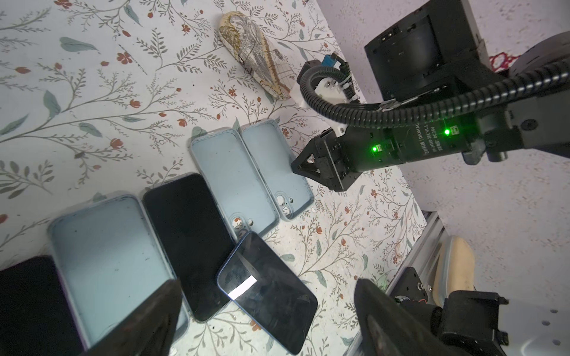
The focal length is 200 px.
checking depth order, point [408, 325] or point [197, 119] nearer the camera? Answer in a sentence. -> Point [408, 325] is in front.
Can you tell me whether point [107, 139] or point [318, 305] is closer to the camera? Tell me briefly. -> Point [107, 139].
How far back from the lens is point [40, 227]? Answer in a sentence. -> Its depth is about 7.0 inches.
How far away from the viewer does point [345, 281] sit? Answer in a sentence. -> I'd say 12.8 inches.
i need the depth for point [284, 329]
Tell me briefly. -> Maybe 10.0 inches.
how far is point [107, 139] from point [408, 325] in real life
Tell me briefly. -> approx 11.2 inches
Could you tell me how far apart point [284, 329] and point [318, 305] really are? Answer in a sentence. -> They're about 2.6 inches apart.
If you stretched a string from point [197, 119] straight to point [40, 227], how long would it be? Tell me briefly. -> Roughly 7.3 inches.
